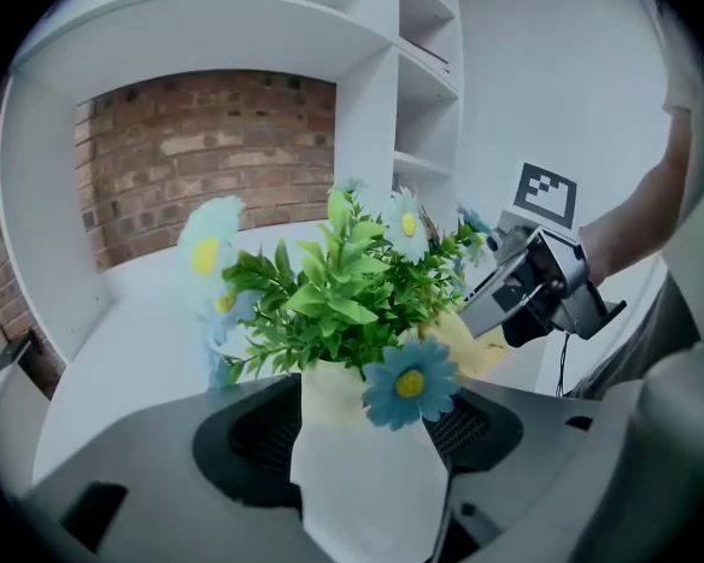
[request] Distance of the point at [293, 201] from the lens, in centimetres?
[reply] Around 55.5 cm.
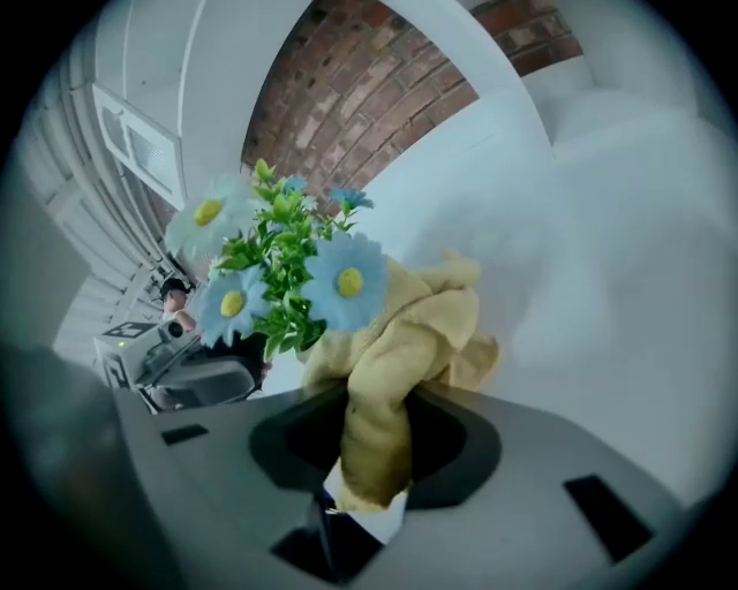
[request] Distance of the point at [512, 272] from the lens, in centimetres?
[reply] Around 12.2 cm.
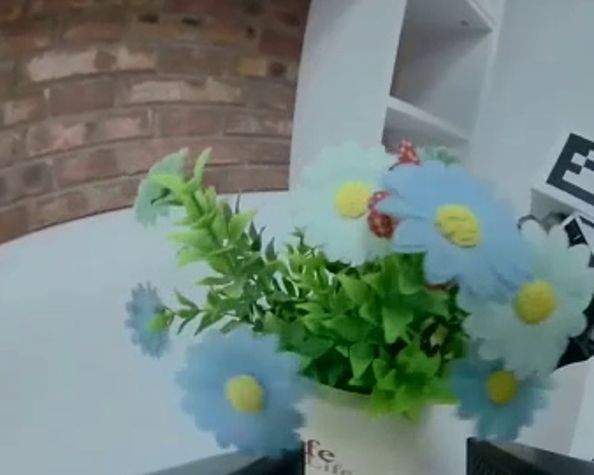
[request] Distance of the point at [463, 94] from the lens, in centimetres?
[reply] Around 49.3 cm.
